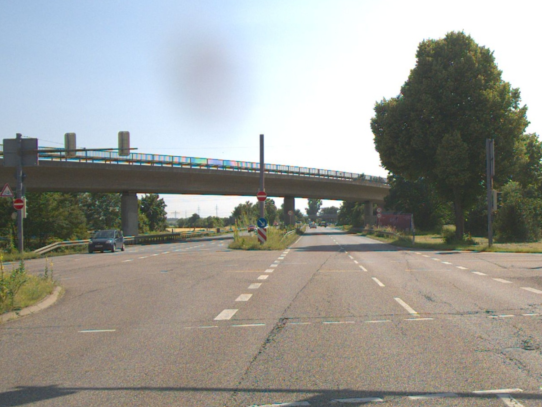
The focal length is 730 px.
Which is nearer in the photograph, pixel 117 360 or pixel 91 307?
pixel 117 360

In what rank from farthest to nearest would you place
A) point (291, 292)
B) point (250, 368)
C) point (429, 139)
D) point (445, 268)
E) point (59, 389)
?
1. point (429, 139)
2. point (445, 268)
3. point (291, 292)
4. point (250, 368)
5. point (59, 389)

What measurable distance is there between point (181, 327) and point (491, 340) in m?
4.52

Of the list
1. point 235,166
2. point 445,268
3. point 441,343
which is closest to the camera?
point 441,343

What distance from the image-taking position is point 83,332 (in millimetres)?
10508

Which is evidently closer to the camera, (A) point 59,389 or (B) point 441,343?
(A) point 59,389

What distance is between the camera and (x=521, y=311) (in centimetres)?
1236

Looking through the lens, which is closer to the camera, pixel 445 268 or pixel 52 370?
pixel 52 370

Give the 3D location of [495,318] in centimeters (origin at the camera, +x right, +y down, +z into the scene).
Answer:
(362, 178, 1143)

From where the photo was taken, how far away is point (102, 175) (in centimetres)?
6899

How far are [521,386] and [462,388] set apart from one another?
1.85ft

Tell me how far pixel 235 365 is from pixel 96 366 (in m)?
1.49

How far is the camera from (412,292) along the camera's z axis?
16223mm

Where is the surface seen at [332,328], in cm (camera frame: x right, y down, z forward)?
(89, 174, 1054)

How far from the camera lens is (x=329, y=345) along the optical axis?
30.0ft

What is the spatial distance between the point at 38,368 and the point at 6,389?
100 centimetres

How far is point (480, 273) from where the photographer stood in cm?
2211

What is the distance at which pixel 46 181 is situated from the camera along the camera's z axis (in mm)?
64561

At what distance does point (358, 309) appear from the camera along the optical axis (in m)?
12.9

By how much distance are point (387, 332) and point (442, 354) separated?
6.57 feet

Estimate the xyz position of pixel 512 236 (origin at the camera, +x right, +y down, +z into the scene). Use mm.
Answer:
(21245, 2713, 62410)

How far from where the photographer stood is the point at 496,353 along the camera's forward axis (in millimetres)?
8481

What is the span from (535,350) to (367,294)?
7.13m
